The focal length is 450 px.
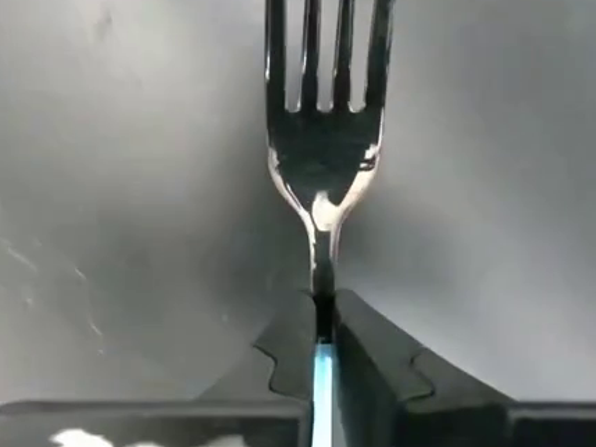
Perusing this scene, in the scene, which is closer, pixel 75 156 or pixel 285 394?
pixel 285 394

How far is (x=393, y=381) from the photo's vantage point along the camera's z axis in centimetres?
6.3

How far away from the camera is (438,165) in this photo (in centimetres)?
14.0

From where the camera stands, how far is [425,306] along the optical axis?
5.76 inches

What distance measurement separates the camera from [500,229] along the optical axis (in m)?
0.145

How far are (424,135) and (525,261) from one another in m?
0.053

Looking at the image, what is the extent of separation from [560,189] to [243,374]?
0.126 metres

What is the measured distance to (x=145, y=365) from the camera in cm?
13.9

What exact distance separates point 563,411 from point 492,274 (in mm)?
120

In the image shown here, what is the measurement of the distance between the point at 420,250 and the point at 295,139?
61 mm

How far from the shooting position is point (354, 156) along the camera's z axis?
0.346 ft

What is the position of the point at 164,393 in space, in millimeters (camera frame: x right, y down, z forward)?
(-43, 55, 141)

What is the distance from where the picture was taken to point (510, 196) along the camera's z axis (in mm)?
144

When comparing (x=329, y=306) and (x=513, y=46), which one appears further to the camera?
(x=513, y=46)

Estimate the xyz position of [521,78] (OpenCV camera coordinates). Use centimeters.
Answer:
(6.7, -4.4, 13.9)

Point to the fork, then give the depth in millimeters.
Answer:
[325,111], 106 millimeters

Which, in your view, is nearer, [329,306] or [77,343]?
[329,306]

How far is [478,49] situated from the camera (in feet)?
0.447
